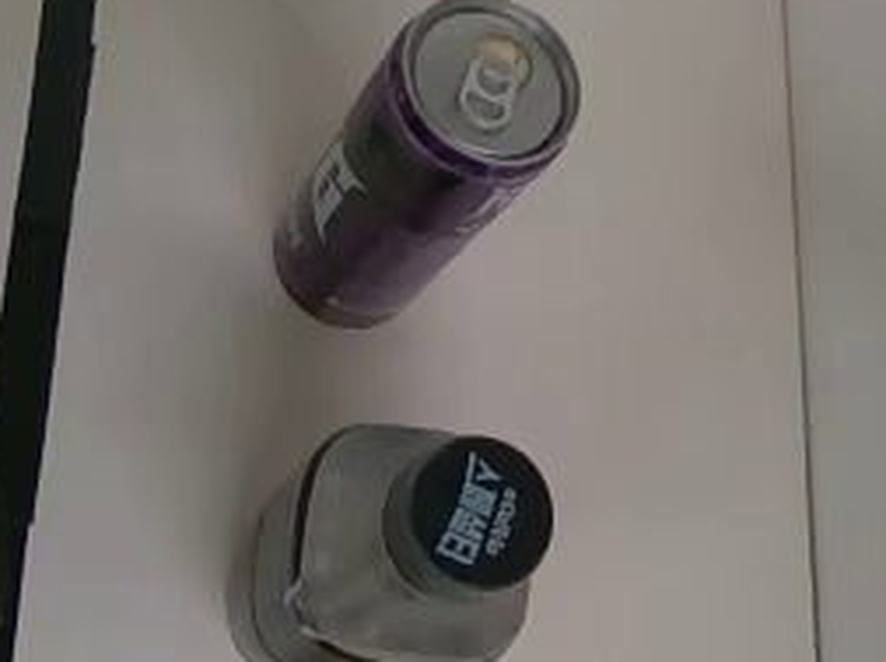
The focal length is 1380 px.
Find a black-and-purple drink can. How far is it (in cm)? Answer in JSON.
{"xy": [471, 103], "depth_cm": 38.9}
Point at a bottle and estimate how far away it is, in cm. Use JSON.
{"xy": [383, 569], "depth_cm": 35.0}
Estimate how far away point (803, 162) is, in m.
0.619
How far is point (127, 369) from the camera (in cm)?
47.6
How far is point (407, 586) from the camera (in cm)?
34.0
